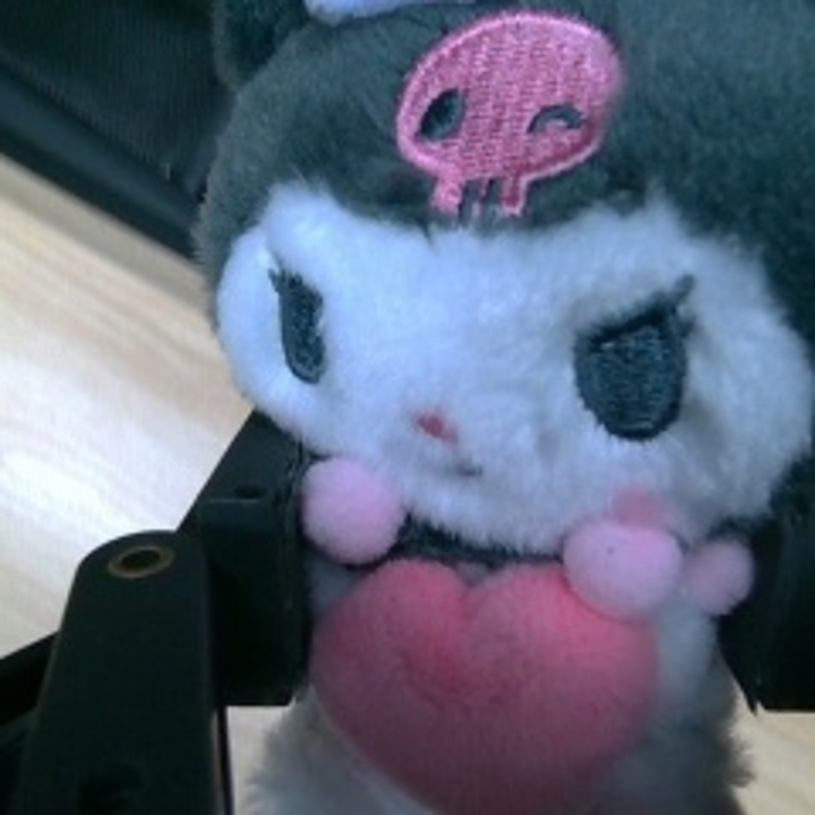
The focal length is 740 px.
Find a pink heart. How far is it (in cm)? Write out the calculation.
Position in the image: (483, 684)
Edges: (315, 681), (654, 697)
Apparent size = √((654 - 315)² + (697 - 681)²) = 339 px
Actual size ≈ 3.5 cm
Distance = focal length · actual size / apparent size = 740 · 3.5 / 339 = 7.6 cm
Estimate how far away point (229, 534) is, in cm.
7.4
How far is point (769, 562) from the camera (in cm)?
7.8
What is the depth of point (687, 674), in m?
0.080
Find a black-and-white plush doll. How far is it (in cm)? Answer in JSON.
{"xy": [589, 239], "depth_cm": 6.4}
